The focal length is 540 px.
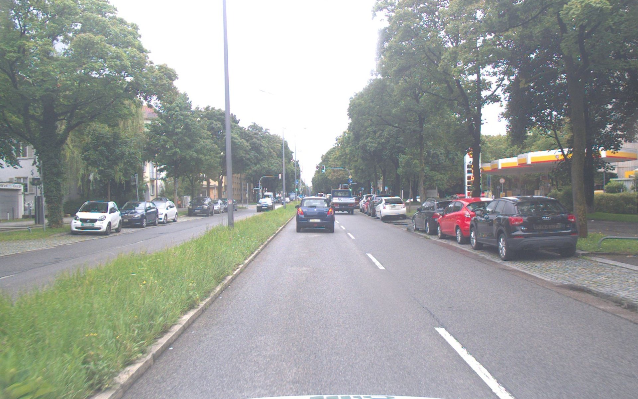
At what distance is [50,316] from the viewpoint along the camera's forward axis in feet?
14.2

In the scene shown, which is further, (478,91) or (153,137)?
(153,137)

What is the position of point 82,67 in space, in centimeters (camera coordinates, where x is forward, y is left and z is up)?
(2679, 1206, 610)

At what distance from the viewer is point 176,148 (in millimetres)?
53504

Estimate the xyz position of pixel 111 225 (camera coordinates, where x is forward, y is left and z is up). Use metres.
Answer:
(25.83, 10.25, -1.33)

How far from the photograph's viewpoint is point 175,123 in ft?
157

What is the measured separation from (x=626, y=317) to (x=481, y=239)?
8442mm

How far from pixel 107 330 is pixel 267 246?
38.6 ft

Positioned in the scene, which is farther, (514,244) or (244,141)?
(244,141)

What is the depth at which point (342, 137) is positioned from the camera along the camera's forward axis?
7053 centimetres

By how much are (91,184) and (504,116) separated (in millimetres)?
35909

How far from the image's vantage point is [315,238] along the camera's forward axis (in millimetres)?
19946

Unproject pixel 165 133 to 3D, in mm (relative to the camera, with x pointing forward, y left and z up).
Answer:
(49632, 14691, 5563)

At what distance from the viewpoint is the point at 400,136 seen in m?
44.0

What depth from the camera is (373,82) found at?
3594 cm

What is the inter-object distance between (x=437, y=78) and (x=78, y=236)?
18827mm

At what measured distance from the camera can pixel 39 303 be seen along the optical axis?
514 cm

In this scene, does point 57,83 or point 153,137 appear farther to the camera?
point 153,137

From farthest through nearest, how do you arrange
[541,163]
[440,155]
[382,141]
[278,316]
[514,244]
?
[541,163] → [440,155] → [382,141] → [514,244] → [278,316]

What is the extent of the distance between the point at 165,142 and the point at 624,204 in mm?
36006

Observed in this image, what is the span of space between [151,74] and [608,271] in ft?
74.8

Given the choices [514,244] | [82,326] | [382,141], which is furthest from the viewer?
[382,141]

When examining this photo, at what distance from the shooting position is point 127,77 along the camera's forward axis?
27586mm
